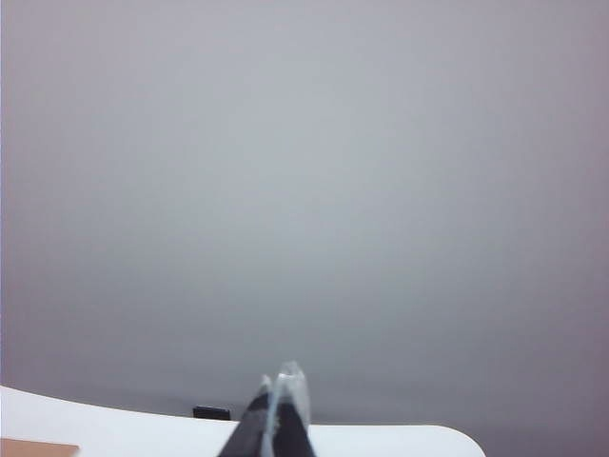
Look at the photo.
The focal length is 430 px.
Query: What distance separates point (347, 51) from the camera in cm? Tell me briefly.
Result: Depth: 70.0 centimetres.
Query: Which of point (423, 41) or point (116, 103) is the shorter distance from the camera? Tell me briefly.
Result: The closer one is point (423, 41).
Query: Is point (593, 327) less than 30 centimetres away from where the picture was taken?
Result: Nope
